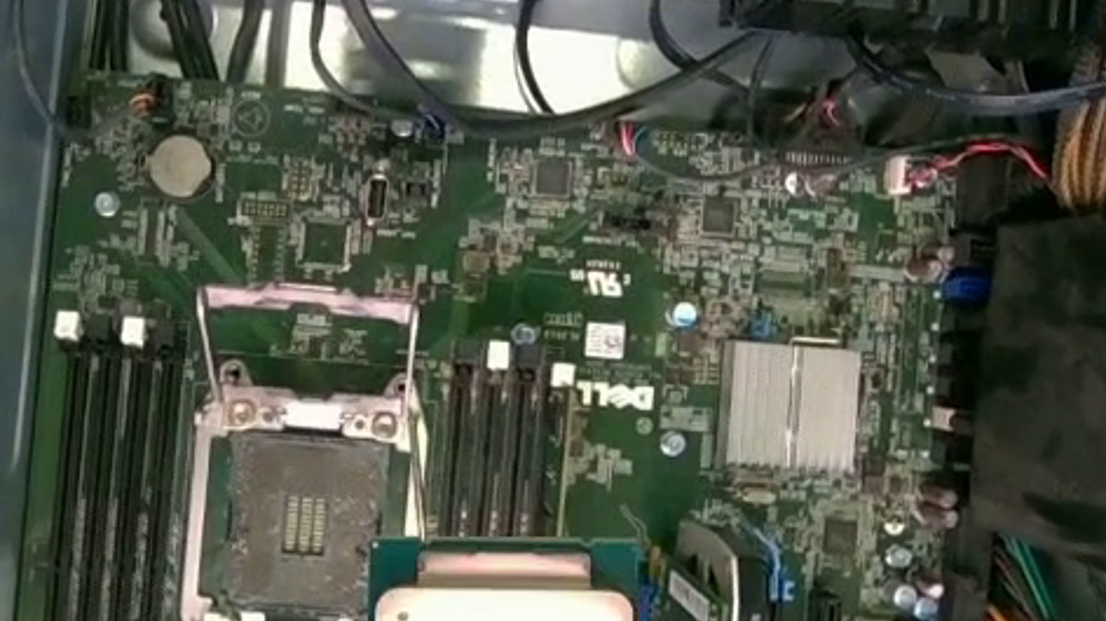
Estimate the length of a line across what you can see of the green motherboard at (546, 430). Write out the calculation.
Physical span ~ 30.2 cm
Endpoints: (36, 423), (928, 436)
Span in pixels = sqrt((928 - 36)**2 + (436 - 423)**2) = 892 px
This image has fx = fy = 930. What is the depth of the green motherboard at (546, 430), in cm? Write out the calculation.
Depth = focal length * physical span / span in pixels = 930 * 30.2 / 892 = 31.5 cm
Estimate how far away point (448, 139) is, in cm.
31.3
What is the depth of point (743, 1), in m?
0.26
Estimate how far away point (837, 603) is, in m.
0.31
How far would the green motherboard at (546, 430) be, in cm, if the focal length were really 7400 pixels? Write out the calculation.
Depth = focal length * physical span / span in pixels = 7400 * 30.2 / 892 = 250.5 cm
